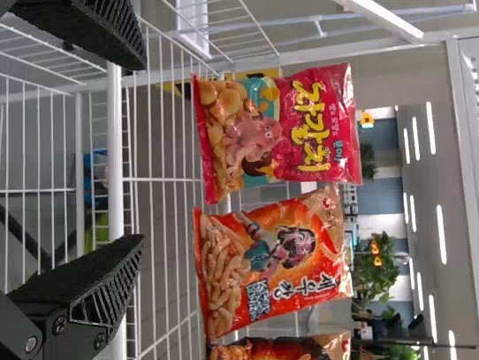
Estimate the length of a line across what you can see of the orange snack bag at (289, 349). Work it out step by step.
Real size ~ 18.2 cm
Edge pixels: (209, 349), (350, 349)
Apparent size = 350 - 209 = 141 px
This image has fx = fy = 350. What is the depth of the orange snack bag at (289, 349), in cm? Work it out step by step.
Depth = focal length * real size / apparent size = 350 * 18.2 / 141 = 45.2 cm
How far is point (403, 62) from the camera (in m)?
1.467
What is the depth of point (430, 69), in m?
1.442
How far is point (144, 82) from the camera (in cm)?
57.6
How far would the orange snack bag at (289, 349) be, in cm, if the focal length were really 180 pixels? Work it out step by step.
Depth = focal length * real size / apparent size = 180 * 18.2 / 141 = 23.2 cm
